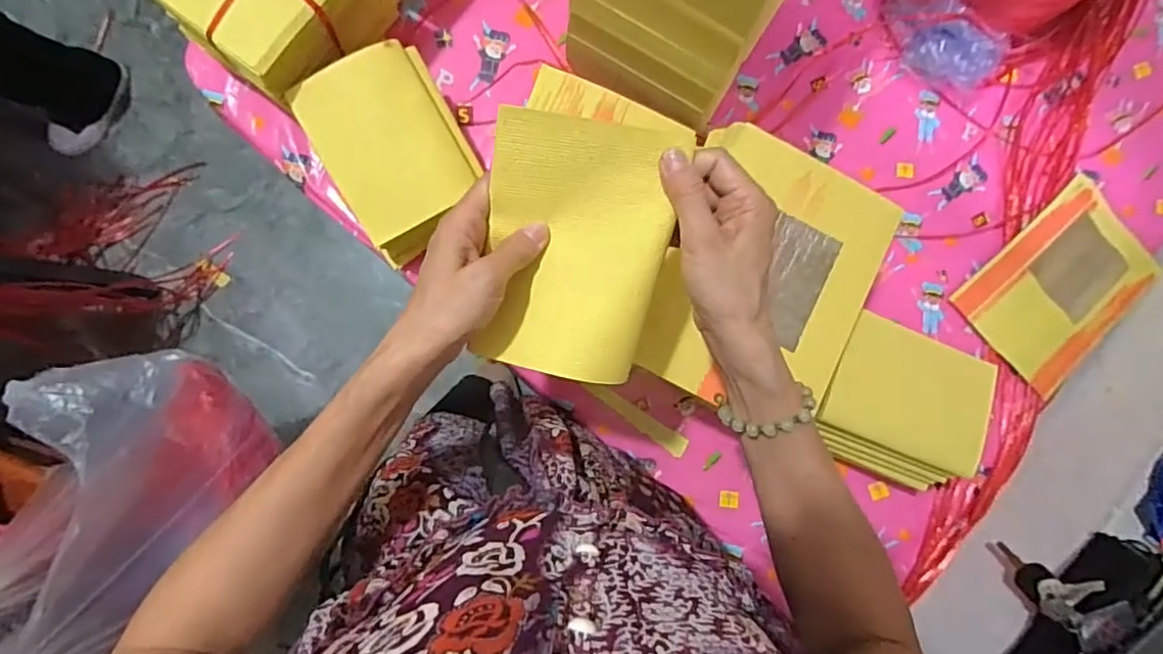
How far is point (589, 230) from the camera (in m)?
0.352
